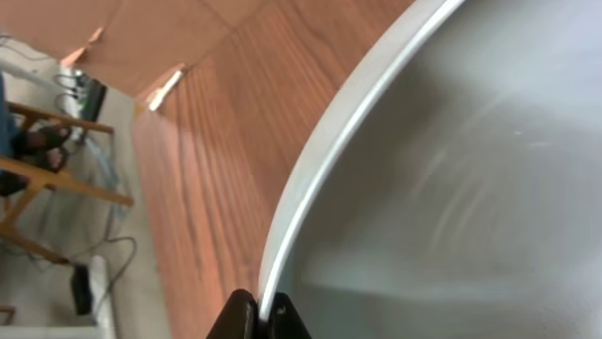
1. whether pixel [318, 84] is farther from the viewer than pixel [511, 190]
yes
2. What's the camera depth reading for pixel [126, 205]? Give it in millimetres. Tell me briefly.
1844 mm or so.
3. Which is closer: pixel [44, 266], pixel [288, 217]? Tell me briefly.
Pixel [288, 217].
4. Check whether pixel [154, 215] lies at a greater depth than pixel [84, 229].
no
5. How far would I have to move to get from pixel [84, 229] to pixel [318, 84] in a straight line? Give it in millimetres. Tell me briefly.
Close to 1954 mm.
